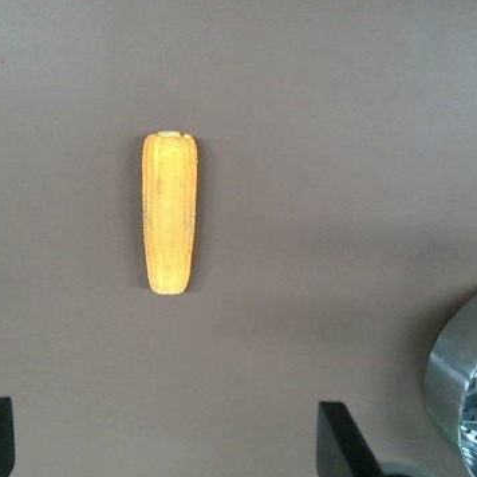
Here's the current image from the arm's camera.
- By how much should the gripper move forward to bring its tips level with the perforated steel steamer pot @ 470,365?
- 29.8 centimeters
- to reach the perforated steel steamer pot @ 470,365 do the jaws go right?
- Yes
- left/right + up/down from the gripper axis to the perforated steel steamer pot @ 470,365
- Right by 25.9 centimeters, down by 10.5 centimeters
